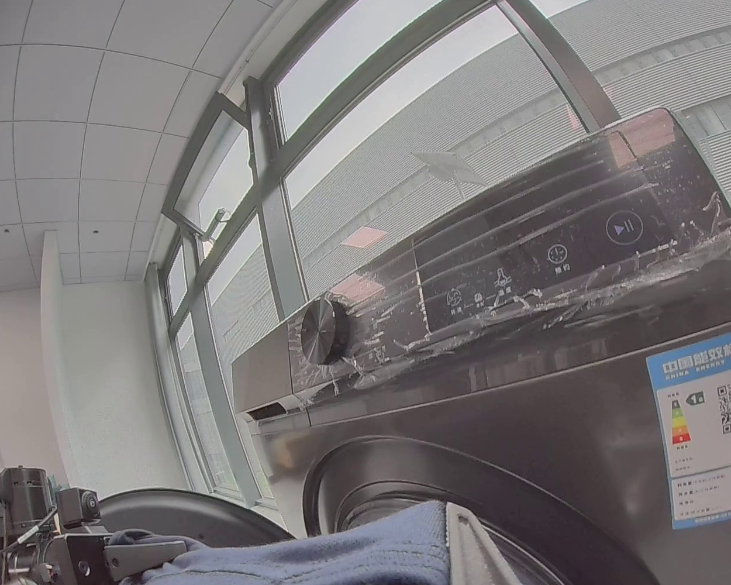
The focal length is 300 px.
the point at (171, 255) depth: 3.592 m
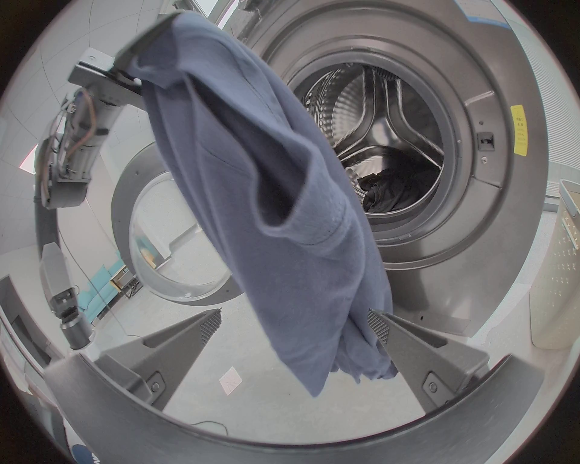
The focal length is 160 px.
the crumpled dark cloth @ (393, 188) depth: 0.360 m
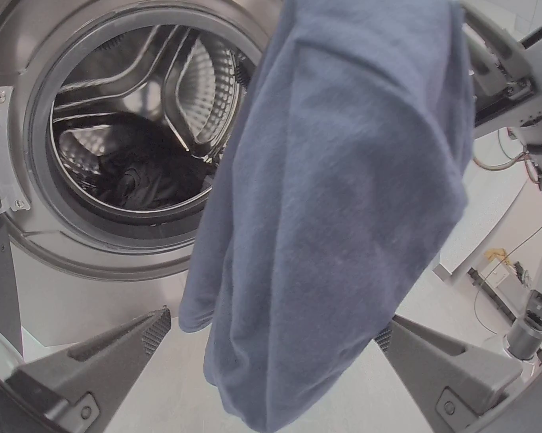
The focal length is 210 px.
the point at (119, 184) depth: 0.336 m
